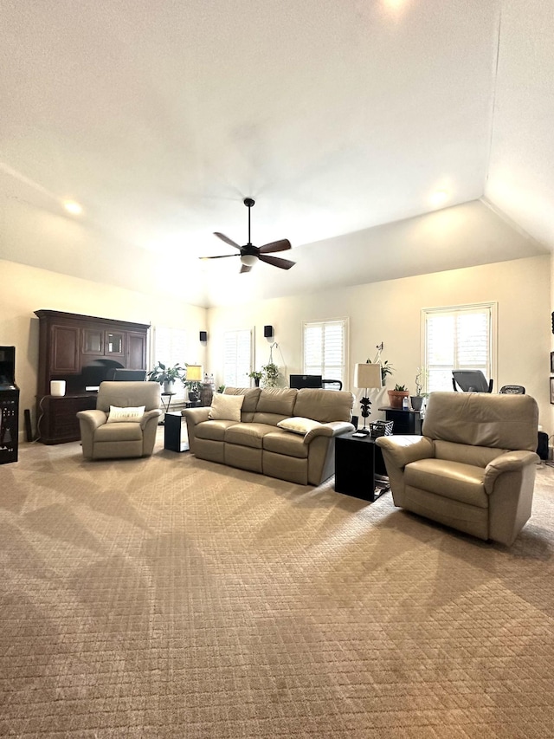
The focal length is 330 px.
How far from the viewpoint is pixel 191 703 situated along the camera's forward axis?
1352 mm

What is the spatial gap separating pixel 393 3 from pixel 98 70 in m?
2.23

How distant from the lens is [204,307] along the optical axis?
9.31m

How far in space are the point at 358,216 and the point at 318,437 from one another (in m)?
3.60

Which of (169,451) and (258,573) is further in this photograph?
(169,451)

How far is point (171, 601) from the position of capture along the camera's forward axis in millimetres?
1940

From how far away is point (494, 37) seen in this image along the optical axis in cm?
231

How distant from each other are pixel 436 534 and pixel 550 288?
4538 mm

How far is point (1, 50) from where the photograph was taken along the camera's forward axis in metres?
2.49

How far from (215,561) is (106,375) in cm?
538

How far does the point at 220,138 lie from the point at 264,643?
4.14 meters

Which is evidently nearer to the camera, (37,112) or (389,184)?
(37,112)

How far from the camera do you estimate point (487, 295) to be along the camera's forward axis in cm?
562

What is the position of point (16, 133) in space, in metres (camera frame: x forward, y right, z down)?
(3.38, -2.66, -2.41)

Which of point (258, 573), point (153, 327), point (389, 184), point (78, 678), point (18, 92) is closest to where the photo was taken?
point (78, 678)

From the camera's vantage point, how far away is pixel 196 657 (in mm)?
1567

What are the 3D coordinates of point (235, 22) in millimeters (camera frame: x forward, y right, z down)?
(2236, -284, -2351)

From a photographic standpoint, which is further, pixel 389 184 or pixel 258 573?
pixel 389 184

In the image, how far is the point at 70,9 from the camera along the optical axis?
218 cm

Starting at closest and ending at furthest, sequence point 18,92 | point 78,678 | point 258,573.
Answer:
point 78,678 → point 258,573 → point 18,92

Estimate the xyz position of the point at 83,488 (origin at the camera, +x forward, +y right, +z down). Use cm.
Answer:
(364, -213, 131)

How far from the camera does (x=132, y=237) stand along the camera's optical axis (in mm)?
6137

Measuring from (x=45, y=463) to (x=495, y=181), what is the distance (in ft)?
22.8
